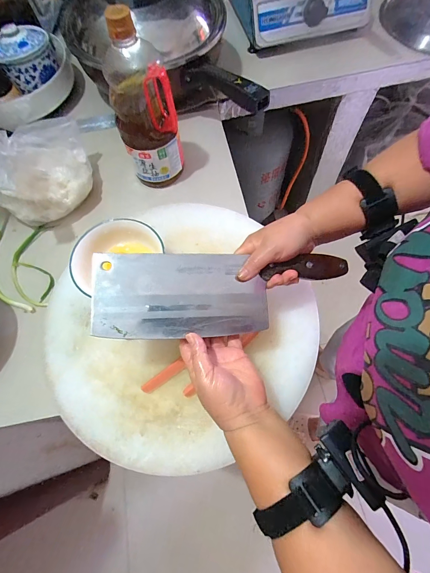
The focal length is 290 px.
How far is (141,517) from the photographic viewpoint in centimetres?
101.7

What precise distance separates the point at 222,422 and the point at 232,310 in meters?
0.12

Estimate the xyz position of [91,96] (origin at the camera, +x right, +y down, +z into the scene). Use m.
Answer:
(-0.315, -0.484, 0.727)

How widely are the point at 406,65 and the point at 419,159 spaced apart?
1.999ft

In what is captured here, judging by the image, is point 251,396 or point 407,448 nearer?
point 407,448

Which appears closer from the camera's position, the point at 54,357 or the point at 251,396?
the point at 251,396

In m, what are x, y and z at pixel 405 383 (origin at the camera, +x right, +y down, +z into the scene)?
(0.136, 0.069, 0.205)

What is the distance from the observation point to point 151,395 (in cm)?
39.2

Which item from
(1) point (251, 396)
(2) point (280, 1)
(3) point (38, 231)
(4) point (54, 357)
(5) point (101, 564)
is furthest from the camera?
(5) point (101, 564)

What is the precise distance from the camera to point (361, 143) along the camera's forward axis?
3.288ft

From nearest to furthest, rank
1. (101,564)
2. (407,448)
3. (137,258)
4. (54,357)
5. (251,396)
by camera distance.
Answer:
(407,448)
(251,396)
(137,258)
(54,357)
(101,564)

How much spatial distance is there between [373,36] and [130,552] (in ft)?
5.58

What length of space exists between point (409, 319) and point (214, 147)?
1.784 feet

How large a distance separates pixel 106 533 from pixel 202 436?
960 millimetres

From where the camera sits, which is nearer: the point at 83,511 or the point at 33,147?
the point at 33,147

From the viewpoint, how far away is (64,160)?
51.8cm

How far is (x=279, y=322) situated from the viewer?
0.43m

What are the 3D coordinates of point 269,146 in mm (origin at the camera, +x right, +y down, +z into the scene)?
(188, -482, 980)

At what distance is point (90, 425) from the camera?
1.239ft

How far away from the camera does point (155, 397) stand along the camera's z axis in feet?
1.28

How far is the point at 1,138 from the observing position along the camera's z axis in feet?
1.48

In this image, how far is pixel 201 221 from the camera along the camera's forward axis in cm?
49.5

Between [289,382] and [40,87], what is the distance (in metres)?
0.76
